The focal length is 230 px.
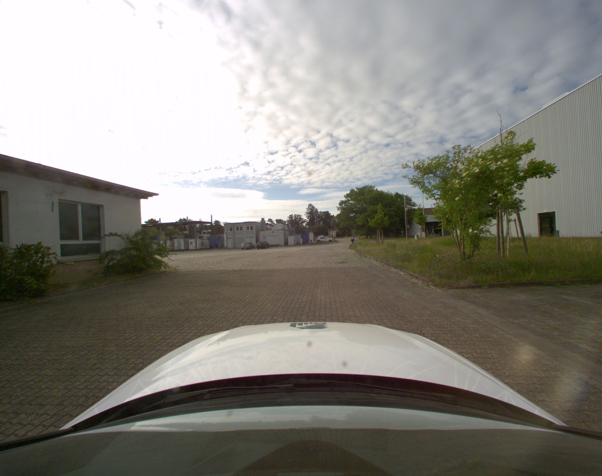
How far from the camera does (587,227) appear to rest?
2156 centimetres

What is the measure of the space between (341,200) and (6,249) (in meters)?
76.4

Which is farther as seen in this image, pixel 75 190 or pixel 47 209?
pixel 75 190

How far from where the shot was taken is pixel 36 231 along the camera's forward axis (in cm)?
759

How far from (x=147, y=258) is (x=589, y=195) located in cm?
3617

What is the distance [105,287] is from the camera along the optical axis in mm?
8060

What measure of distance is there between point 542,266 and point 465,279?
92.2 inches

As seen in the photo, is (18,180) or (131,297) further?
(18,180)

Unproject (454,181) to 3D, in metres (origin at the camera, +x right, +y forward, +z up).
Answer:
(4.25, 6.42, 1.56)

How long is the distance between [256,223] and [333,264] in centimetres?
4286

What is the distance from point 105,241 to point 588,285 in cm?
1625

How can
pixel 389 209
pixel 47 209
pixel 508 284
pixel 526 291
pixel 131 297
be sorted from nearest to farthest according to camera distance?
pixel 526 291 < pixel 508 284 < pixel 131 297 < pixel 47 209 < pixel 389 209

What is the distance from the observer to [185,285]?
8018 millimetres

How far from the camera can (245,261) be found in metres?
16.2

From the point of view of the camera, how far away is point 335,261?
13.5 meters

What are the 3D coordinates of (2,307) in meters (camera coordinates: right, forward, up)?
(-7.58, 5.65, -1.75)

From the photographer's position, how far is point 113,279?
8957mm

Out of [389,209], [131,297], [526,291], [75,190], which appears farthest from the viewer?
[389,209]

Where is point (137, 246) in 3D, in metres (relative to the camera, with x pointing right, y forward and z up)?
(-7.63, 10.26, -0.45)

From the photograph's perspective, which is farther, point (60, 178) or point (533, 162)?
point (60, 178)

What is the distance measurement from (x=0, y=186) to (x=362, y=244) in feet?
88.0

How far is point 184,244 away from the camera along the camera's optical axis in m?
56.0

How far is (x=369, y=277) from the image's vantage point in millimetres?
7972
